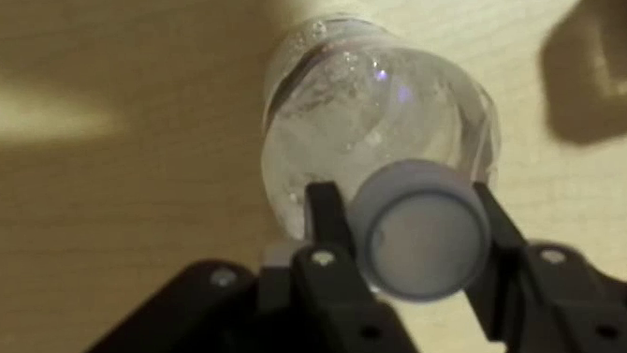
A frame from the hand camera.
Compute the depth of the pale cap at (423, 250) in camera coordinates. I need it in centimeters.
approximately 15.2 cm
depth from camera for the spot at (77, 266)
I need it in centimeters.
approximately 35.0 cm
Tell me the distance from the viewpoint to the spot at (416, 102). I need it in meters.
approximately 0.179 m
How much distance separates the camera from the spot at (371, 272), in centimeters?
approximately 15.3 cm
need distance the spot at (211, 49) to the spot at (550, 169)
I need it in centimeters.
approximately 17.8 cm
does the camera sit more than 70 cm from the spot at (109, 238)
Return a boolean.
false
